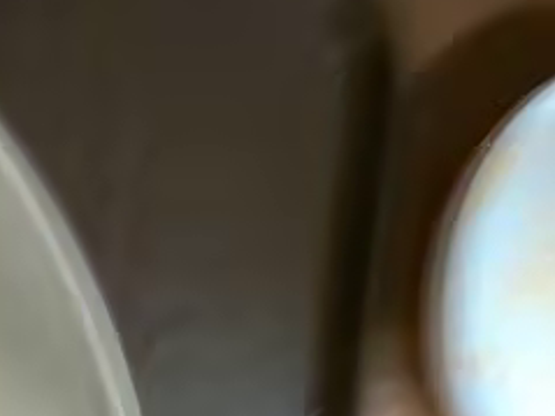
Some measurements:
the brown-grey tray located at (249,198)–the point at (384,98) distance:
2.4 in.
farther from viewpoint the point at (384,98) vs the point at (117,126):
The point at (384,98).
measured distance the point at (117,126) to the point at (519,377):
6.6 in.
